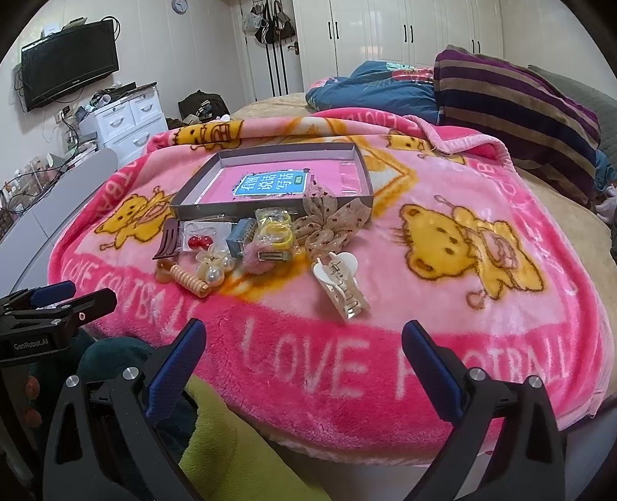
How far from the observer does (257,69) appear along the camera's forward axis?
2639 millimetres

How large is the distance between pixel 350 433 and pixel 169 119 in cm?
210.5

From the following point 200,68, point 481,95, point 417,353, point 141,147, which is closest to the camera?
point 417,353

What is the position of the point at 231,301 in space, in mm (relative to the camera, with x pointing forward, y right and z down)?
(241, -81, 53)

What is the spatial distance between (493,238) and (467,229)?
0.044 meters

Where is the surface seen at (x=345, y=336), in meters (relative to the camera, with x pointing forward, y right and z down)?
(0.204, 0.033, 0.077)

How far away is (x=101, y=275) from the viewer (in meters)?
0.279

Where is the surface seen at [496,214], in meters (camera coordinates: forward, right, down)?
(0.313, 0.316, -0.063)

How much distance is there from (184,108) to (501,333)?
2590mm

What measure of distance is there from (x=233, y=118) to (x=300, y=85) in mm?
2354

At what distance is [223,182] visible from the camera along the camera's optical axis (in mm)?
440

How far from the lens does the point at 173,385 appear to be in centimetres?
7.0

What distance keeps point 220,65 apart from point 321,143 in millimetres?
2895

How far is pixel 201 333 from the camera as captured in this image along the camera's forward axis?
0.331ft

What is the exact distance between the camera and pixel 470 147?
18.20 inches

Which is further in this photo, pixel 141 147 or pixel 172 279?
pixel 141 147

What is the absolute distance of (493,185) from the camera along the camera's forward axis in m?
0.350

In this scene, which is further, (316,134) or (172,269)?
(316,134)

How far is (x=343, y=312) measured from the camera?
0.207 meters

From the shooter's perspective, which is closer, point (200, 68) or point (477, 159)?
point (477, 159)

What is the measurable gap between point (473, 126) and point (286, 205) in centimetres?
56.9

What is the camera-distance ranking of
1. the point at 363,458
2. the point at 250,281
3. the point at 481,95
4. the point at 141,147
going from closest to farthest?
1. the point at 363,458
2. the point at 250,281
3. the point at 481,95
4. the point at 141,147

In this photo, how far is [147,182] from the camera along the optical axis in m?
0.494
